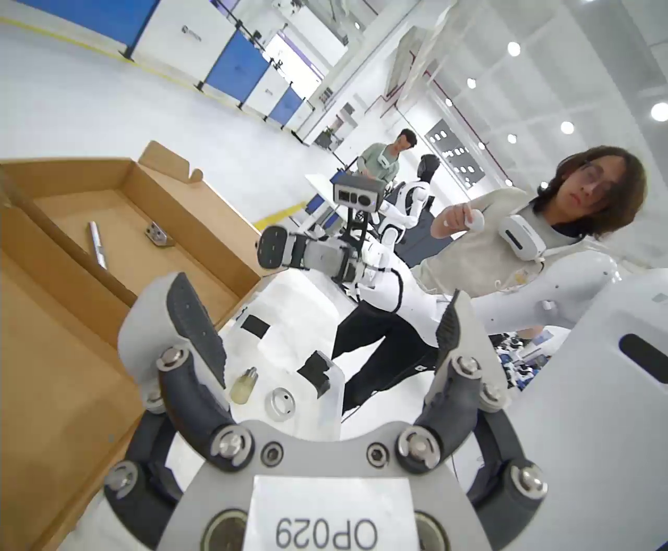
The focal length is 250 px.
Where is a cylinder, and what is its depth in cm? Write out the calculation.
Pixel: (245, 384)
Edge pixels: (235, 403), (252, 367)
Size in pixels = √((252 - 235)² + (403 - 367)²) = 40 px
Physical size ≈ 5.5 cm
Distance from the camera = focal length · physical size / size in pixels = 250 · 5.5 / 40 = 34.4 cm
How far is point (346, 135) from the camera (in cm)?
604.8
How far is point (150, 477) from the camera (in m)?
0.06
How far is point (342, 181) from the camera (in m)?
0.33
